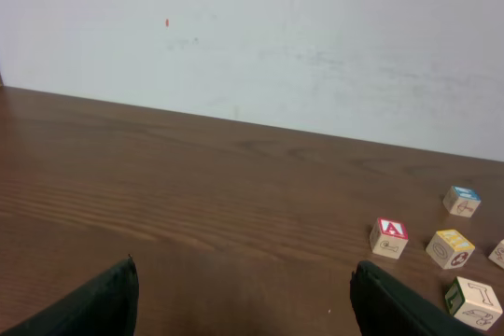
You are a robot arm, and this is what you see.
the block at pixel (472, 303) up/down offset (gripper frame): 150 millimeters down
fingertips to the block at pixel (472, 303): 274 millimeters
